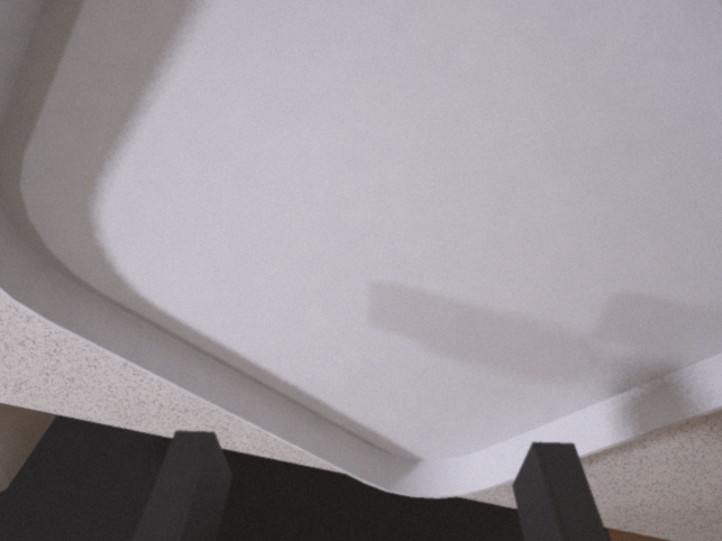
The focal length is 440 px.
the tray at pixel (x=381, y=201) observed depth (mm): 155
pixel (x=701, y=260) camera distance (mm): 161
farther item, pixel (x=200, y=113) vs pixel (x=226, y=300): pixel (x=226, y=300)
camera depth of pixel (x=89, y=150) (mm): 152
